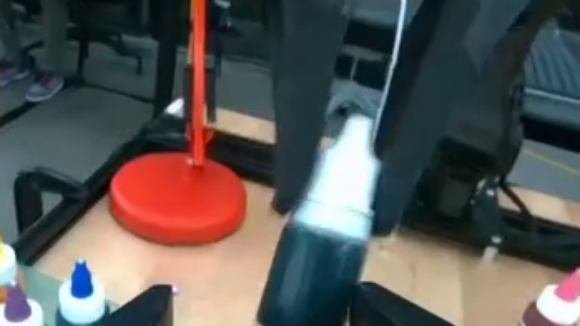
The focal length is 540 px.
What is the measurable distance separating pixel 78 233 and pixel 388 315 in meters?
0.472

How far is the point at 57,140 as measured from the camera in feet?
7.304

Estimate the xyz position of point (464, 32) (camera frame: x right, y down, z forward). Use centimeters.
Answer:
(3.6, -2.7, 12.2)

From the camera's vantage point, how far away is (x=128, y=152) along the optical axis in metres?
0.625

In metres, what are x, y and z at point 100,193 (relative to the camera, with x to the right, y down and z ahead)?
(-0.205, 0.033, 0.560)

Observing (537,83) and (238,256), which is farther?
(537,83)

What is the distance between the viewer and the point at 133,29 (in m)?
3.083

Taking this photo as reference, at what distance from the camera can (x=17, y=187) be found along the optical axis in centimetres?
51.4

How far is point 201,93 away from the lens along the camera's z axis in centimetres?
58.4

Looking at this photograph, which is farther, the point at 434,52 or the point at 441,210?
the point at 441,210

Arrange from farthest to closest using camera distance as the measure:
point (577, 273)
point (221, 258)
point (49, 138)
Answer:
point (49, 138)
point (221, 258)
point (577, 273)

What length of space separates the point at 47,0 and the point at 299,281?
2.981 metres

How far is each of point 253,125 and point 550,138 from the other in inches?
18.29

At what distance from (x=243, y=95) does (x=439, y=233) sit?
224.1 cm

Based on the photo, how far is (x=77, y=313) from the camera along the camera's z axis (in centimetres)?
30.7

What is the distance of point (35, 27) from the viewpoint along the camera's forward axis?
3052 millimetres

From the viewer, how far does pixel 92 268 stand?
466 mm

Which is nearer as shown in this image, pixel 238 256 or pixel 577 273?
pixel 577 273

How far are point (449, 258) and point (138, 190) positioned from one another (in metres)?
0.339

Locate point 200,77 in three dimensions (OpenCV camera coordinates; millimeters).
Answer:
(-99, -92, 585)

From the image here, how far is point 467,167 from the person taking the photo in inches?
23.72

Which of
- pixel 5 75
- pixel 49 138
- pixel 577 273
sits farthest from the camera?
pixel 5 75

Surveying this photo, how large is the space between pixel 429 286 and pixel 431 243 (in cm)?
7.6
